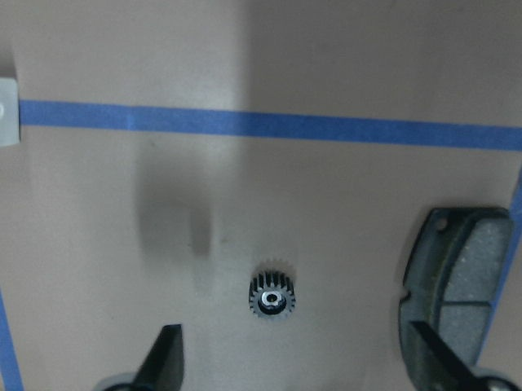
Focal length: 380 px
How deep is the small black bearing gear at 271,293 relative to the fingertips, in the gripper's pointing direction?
1.6 cm or so.
